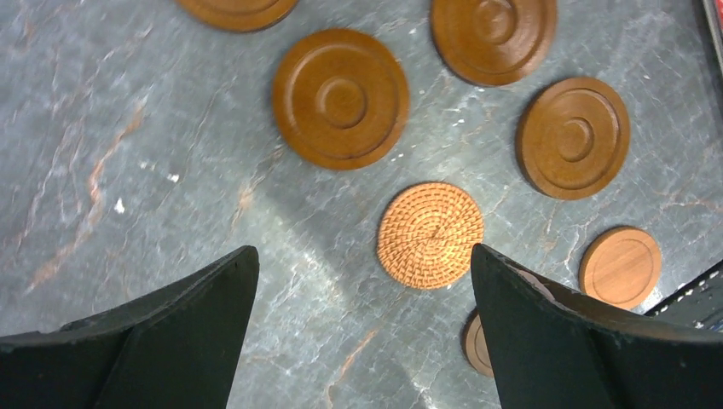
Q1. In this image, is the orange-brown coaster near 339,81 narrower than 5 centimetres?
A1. No

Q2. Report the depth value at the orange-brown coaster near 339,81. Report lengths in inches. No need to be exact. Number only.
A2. 11

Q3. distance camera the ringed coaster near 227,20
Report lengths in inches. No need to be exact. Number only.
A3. 11

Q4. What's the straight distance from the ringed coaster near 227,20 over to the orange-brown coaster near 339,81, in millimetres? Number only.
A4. 92

